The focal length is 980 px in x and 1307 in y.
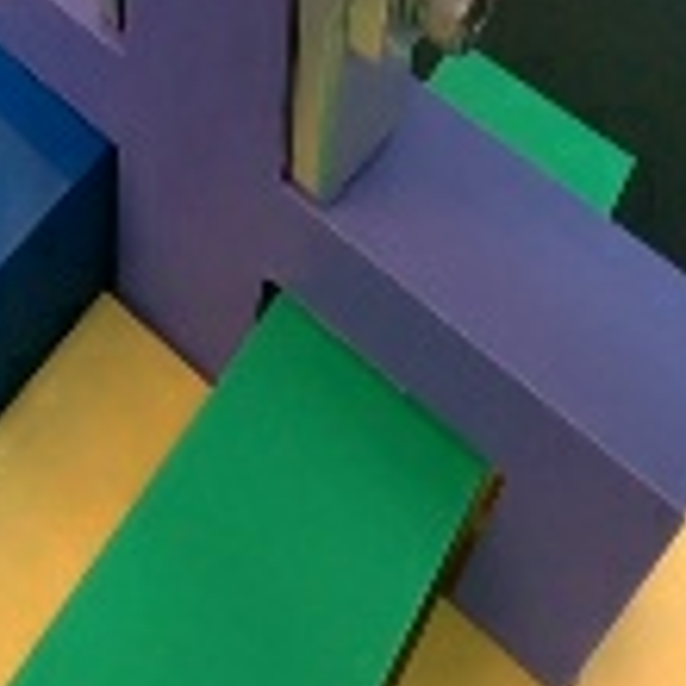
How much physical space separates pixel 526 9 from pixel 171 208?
15.8 centimetres

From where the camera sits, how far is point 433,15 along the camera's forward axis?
11.3 cm

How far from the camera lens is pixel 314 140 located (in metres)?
0.130

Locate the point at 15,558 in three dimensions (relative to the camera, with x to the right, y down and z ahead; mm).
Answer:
(-52, 26, 152)

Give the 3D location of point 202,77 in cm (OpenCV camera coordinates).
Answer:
(-2.0, -2.9, 13.8)

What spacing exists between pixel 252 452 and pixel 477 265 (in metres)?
0.037

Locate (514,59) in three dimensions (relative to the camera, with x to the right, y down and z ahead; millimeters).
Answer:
(49, -62, 290)

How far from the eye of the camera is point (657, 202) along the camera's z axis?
28.6 cm

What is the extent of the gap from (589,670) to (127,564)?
0.265 ft

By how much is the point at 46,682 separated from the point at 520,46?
0.214m

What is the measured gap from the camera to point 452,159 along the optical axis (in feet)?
0.494

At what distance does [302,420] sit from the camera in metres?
0.144

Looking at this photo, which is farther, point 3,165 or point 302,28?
point 3,165

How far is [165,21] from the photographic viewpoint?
13.7 centimetres

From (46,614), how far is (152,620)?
33 millimetres

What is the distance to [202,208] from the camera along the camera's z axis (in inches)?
6.08

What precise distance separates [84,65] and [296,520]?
65 mm

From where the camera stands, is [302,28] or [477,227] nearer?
[302,28]

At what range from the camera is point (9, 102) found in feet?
0.520

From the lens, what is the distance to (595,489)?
13.5 cm
